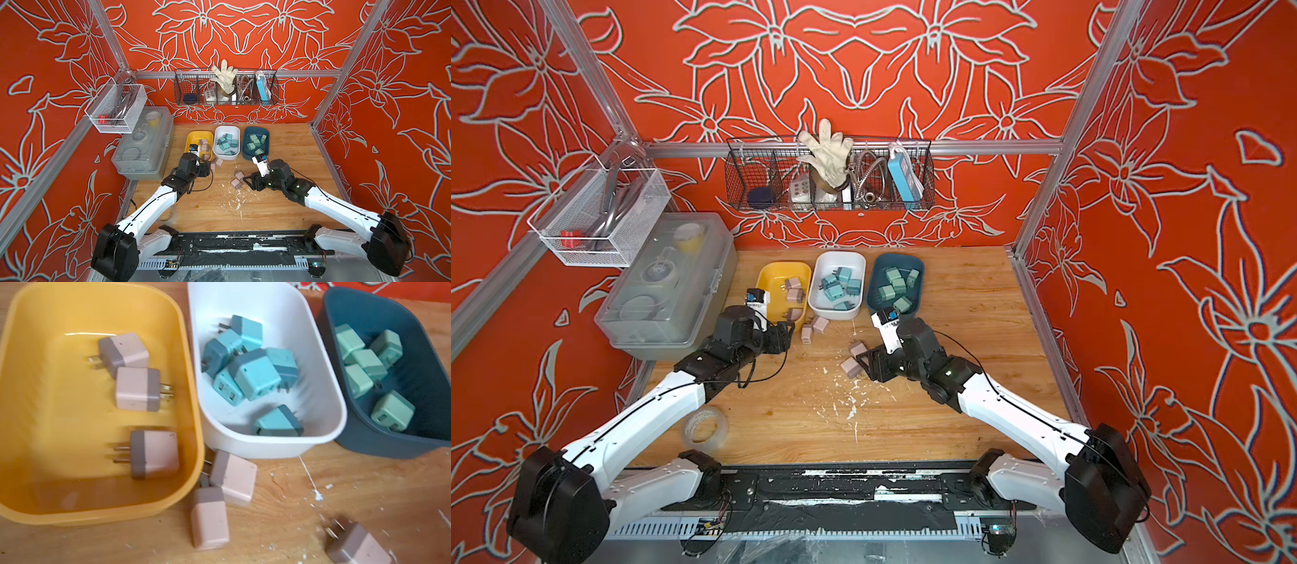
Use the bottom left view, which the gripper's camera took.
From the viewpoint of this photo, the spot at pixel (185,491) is 20.1 cm away.
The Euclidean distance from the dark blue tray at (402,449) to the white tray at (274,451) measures 16.4 cm.
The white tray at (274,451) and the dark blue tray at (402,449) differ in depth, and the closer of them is the white tray.
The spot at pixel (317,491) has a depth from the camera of 30.9 cm.
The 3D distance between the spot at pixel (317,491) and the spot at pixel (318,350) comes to 15.7 cm.
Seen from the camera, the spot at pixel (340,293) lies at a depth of 41.9 cm.
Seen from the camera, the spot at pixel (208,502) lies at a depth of 22.6 cm.
